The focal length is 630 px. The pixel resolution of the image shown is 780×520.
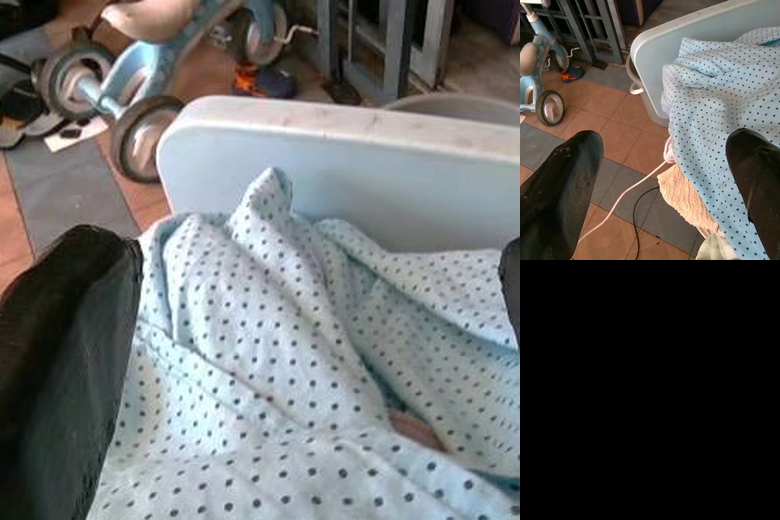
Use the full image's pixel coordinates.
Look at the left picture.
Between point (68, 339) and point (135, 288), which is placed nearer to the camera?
point (68, 339)

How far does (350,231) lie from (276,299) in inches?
3.18

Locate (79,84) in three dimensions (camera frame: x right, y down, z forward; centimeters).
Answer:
(-35.3, -34.5, 120.4)

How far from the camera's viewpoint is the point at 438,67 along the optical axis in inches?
45.01

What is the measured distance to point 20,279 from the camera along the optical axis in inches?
2.98

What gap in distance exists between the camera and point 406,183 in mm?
293

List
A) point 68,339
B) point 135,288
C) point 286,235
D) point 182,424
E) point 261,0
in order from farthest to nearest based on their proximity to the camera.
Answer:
point 261,0, point 286,235, point 182,424, point 135,288, point 68,339

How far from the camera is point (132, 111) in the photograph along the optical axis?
1.035 meters

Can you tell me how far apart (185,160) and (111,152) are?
2.505 ft

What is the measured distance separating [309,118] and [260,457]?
180 mm

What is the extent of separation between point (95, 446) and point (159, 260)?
0.632 feet

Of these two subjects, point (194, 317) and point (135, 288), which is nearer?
point (135, 288)

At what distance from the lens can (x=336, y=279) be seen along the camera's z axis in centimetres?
27.6

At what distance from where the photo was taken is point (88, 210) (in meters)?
1.124

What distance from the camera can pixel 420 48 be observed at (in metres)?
1.155

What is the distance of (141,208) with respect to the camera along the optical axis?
3.647 ft

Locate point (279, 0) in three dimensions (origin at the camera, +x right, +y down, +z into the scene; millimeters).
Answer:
(40, -530, 1235)
